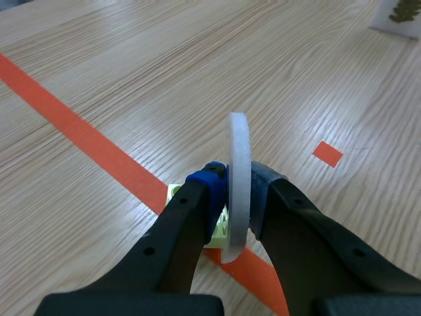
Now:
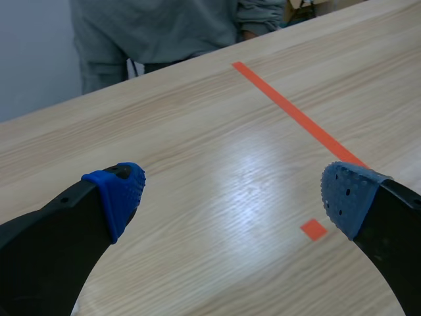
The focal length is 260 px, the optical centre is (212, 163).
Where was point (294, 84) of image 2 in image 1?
[90, 78]
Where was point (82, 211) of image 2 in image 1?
on the gripper
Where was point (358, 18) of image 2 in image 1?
out of view
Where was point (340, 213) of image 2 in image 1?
on the gripper
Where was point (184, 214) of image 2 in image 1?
out of view
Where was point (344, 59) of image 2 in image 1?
[174, 25]
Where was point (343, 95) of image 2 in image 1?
[172, 86]
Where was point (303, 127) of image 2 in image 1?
[100, 165]
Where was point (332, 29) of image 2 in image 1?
out of view
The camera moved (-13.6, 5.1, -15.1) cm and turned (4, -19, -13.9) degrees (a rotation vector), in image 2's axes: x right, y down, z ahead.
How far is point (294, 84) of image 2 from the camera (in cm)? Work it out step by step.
In image 1: (90, 78)
Lens distortion: small
With the camera's turn undone = (90, 78) rotated by (-4, 19, 13.9) degrees = (204, 89)
Parallax in x = 204 − 294 = -90 px
Pixels from centre = 204 − 212 = -8 px
Depth = (focal length × move right − pixels from centre × move ahead) ÷ parallax = (260 × (-13.6) − (-8) × (-15.1)) ÷ (-90) = (-3536 − 120.8) ÷ (-90) = -3656.8 ÷ (-90) = 40.6 cm
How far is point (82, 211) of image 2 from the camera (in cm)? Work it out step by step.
In image 1: it moves with the camera, so can't triangulate
Estimated depth ≈ 8.1 cm
